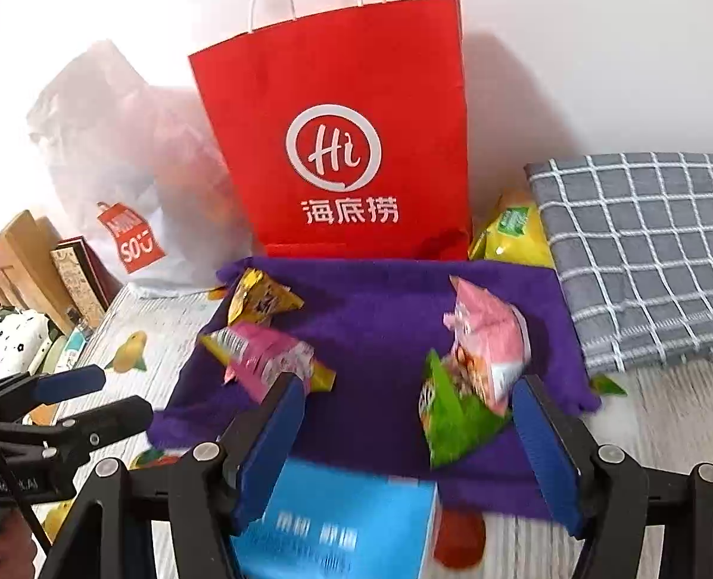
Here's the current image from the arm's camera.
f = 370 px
> What's the z-distance of the green packet at 455,416 from the camera?
A. 10.8cm B. 5.2cm C. 22.4cm
C
> Depth of the surface at 535,324 from the viewer?
A. 9.4cm B. 13.6cm C. 19.6cm D. 28.4cm
D
> Say the depth of the blue box at 342,541.
A. 29.7cm B. 9.8cm C. 17.0cm D. 5.6cm
C
> how far apart the green packet at 455,416 and the blue box at 342,541
A. 19.5cm B. 10.9cm
B
> As seen in the photo, which lies farther from the camera: the surface at 203,42 or the surface at 388,118?
A. the surface at 388,118 B. the surface at 203,42
B
> I want the one farther from the camera, the surface at 270,206 or the surface at 611,353.
A. the surface at 611,353 B. the surface at 270,206
B
> What depth would a depth sensor at the camera report for the surface at 581,505?
A. 2.7cm B. 3.9cm C. 5.6cm
C
